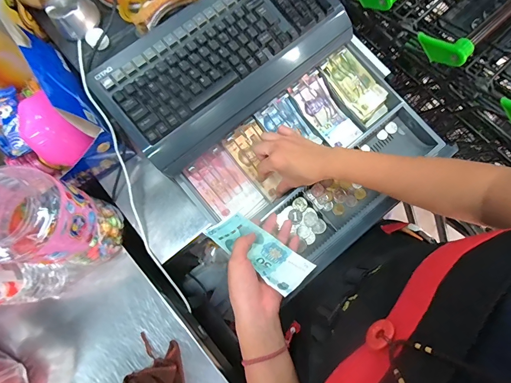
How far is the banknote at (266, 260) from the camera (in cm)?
44.5
